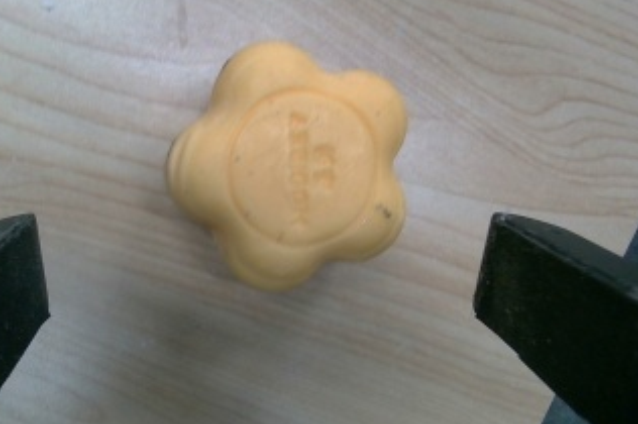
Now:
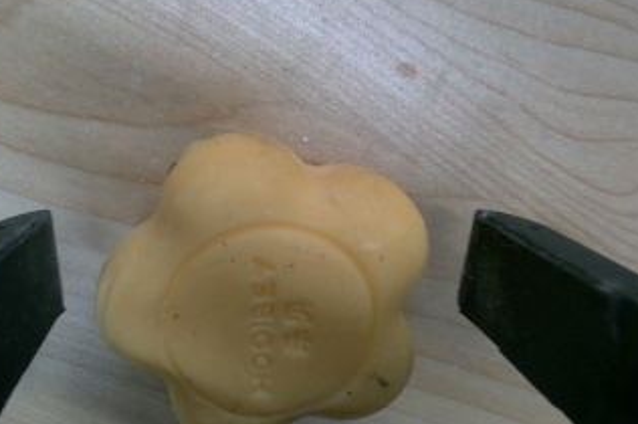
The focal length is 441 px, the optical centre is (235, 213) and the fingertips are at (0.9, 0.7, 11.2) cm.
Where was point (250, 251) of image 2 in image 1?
[288, 107]
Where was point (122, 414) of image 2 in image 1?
[164, 317]
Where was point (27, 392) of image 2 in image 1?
[81, 300]
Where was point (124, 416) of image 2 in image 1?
[166, 319]
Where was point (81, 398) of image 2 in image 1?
[129, 302]
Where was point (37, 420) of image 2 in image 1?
[89, 327]
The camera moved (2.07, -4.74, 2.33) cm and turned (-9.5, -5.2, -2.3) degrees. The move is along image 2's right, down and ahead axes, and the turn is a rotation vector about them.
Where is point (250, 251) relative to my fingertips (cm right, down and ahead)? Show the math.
Same point in image 1: (288, 107)
Lens distortion: small
Corrected for the turn = (288, 107) rotated by (9.5, 5.2, 2.3) degrees = (340, 26)
Shift in y = 26 - 251 = -225 px
Pixels from centre = 26 - 213 = -187 px
Depth = (focal length * move down - pixels from centre * move ahead) / shift = (441 * (-4.74) - (-187) * 2.33) / (-225) = (-2090.34 - (-435.71)) / (-225) = -1654.63 / (-225) = 7.4 cm
Right of the camera = (x - centre x) * depth / focal length = (250 - 235) * 7.4 / 441 = 0.3 cm
Down from the camera = (y - centre y) * depth / focal length = (251 - 213) * 7.4 / 441 = 0.6 cm
Offset = (right, down, depth) - fingertips = (0.3, 0.6, 7.4) - (0.9, 0.7, 11.2) = (-0.6, -0.1, -3.8) cm
Between the fingers? maybe
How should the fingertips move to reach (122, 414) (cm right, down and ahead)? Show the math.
Same point in image 1: (164, 317)
Lens distortion: small
Corrected for the turn = (164, 317) rotated by (9.5, 5.2, 2.3) degrees = (203, 239)
Shift in y = 239 - 414 = -175 px
Pixels from centre = 239 - 213 = 26 px
Depth = (focal length * move down - pixels from centre * move ahead) / shift = (441 * (-4.74) - 26 * 2.33) / (-175) = (-2090.34 - 60.58) / (-175) = -2150.92 / (-175) = 12.3 cm
Right of the camera = (x - centre x) * depth / focal length = (122 - 235) * 12.3 / 441 = -3.2 cm
Down from the camera = (y - centre y) * depth / focal length = (414 - 213) * 12.3 / 441 = 5.6 cm
Offset = (right, down, depth) - fingertips = (-3.2, 5.6, 12.3) - (0.9, 0.7, 11.2) = (-4.1, 4.9, 1.1) cm
Between the fingers? no
